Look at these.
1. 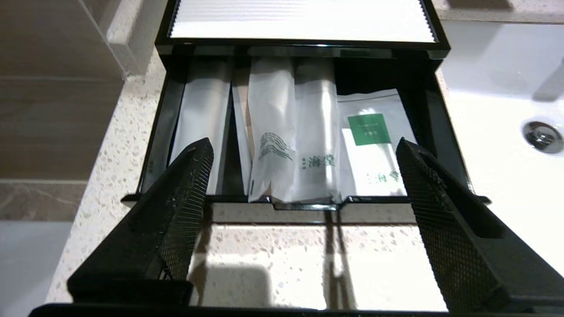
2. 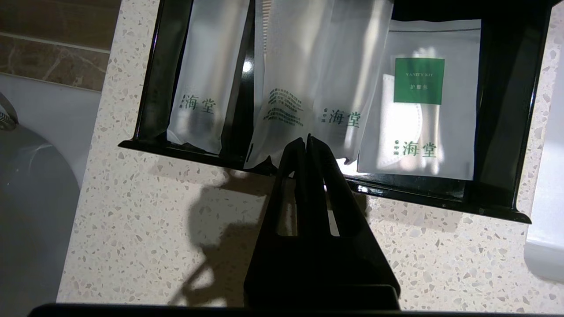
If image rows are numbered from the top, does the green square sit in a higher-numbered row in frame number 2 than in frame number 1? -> no
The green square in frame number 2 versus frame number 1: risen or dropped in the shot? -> risen
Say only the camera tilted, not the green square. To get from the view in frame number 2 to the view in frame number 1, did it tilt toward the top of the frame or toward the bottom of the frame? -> toward the top of the frame
